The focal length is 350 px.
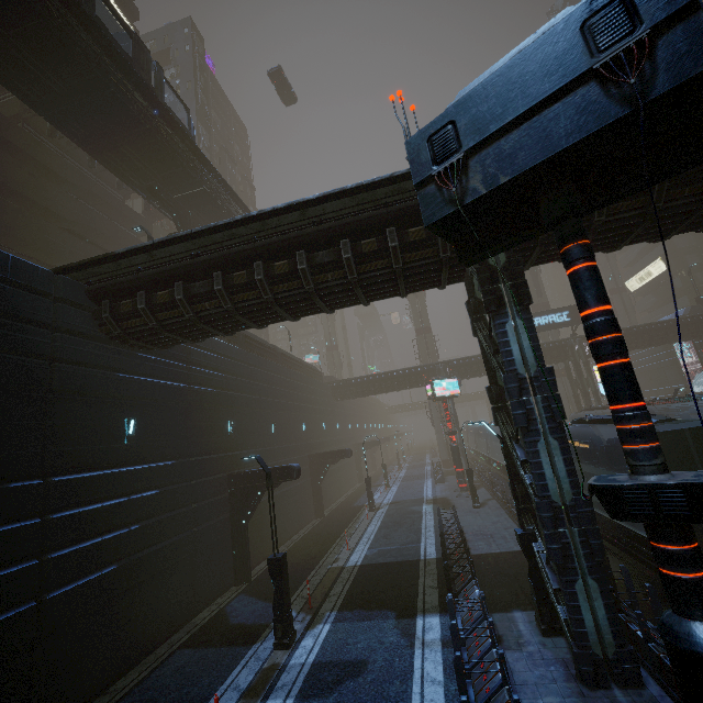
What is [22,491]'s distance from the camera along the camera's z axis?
8695 mm

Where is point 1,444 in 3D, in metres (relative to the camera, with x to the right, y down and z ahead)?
(-8.60, 2.28, 8.64)

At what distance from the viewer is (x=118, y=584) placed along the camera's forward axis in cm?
1066

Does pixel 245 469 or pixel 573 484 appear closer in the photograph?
pixel 573 484

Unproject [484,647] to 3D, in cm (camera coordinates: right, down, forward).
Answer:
(309, 686, 815)

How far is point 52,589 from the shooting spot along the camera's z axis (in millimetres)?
9102

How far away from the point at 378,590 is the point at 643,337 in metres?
36.5

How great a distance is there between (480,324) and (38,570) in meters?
14.0

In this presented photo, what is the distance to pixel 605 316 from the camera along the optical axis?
3.27 metres

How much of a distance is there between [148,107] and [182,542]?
819 inches

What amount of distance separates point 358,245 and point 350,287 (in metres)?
1.30

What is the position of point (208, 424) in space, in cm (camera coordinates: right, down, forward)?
(-690, 352, 1692)

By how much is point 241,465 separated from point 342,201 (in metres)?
14.7

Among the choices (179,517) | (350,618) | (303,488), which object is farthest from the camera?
(303,488)

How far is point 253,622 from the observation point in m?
12.4

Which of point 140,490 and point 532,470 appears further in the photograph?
point 140,490

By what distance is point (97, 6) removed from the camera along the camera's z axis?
30656 mm

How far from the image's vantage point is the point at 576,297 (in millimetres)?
3479

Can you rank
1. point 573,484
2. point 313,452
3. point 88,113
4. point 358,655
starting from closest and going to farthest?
point 573,484, point 358,655, point 88,113, point 313,452

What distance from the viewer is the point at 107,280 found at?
11453mm

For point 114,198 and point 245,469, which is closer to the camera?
point 245,469

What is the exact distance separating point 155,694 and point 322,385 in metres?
28.6

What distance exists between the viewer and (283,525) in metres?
22.7
